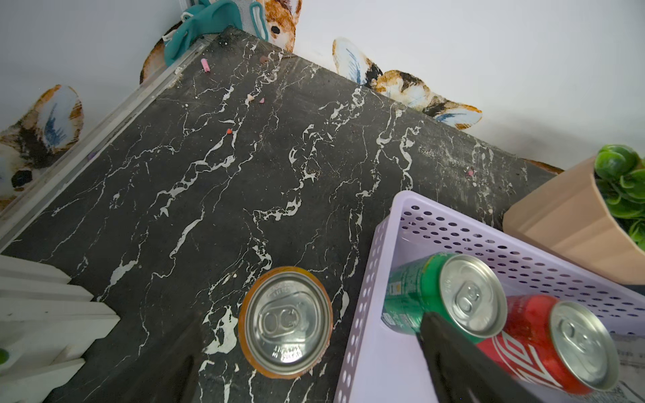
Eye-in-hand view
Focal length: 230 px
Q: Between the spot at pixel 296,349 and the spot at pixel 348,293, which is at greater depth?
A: The spot at pixel 348,293
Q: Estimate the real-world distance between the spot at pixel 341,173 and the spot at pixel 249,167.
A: Around 12.9 cm
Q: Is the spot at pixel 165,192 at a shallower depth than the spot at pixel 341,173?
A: Yes
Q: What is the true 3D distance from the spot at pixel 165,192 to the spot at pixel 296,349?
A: Around 23.8 cm
